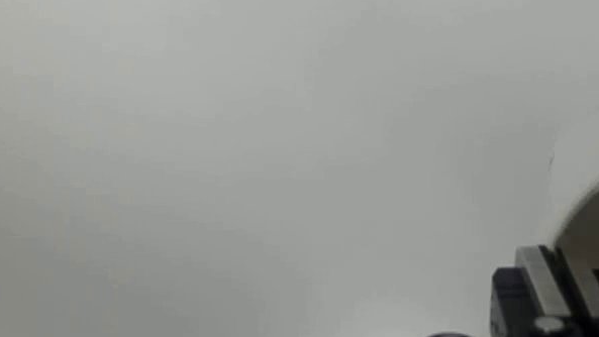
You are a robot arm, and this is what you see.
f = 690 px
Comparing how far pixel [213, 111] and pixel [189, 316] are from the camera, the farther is pixel [189, 316].
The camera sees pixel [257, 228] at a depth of 39.7 centimeters.
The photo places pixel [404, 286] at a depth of 41.6 centimeters.
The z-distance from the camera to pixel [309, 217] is 39.4 centimeters.
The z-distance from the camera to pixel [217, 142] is 37.4 centimeters.
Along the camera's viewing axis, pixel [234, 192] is 38.7 centimeters out.
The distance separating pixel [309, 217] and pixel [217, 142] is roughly 6.6 centimeters.
